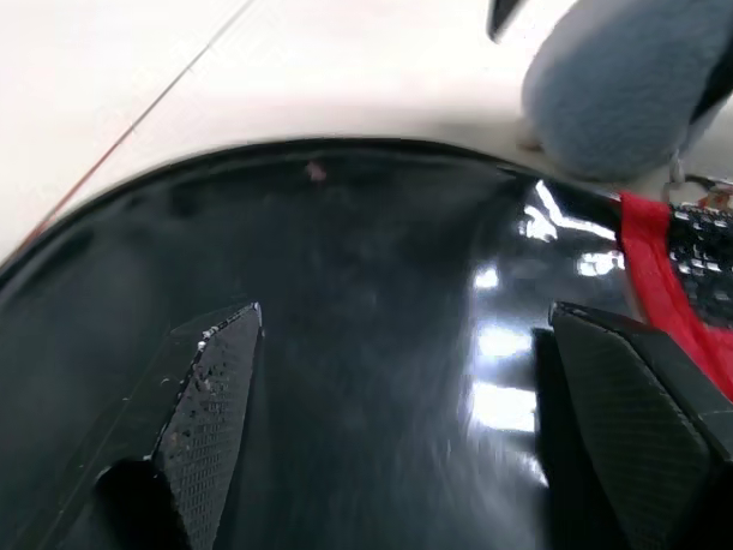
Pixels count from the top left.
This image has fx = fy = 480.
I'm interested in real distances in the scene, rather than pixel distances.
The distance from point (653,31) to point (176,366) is 144 mm.
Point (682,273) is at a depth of 119 mm.
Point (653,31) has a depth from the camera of 127 mm.
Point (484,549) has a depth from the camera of 79 mm.
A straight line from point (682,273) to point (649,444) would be 72 mm long.
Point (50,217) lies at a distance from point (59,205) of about 8 mm.
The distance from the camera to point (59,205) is 163 mm.
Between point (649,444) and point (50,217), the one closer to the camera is point (649,444).
